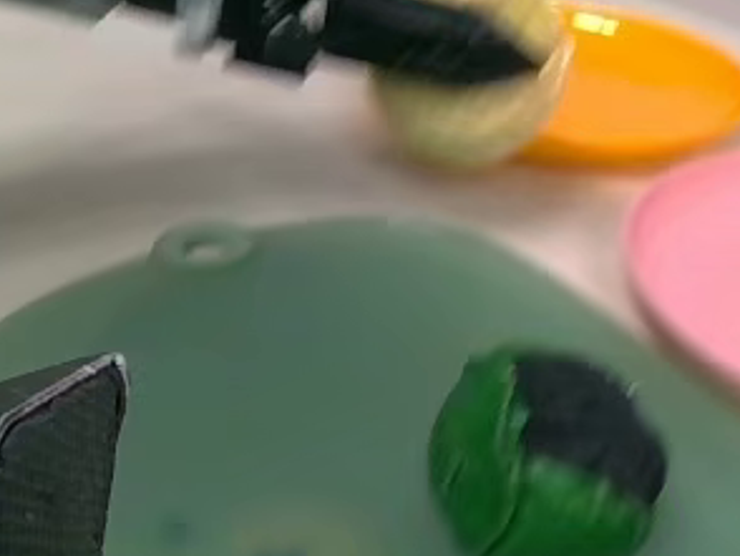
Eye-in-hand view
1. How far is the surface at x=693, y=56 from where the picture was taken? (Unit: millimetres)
542 mm
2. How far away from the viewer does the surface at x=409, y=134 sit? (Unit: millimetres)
389 mm
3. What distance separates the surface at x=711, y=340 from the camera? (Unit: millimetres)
339 mm
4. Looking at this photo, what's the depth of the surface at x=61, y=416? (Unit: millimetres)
82 mm
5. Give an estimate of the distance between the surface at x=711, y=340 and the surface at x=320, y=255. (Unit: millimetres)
144 mm
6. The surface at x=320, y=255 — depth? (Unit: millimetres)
377 mm
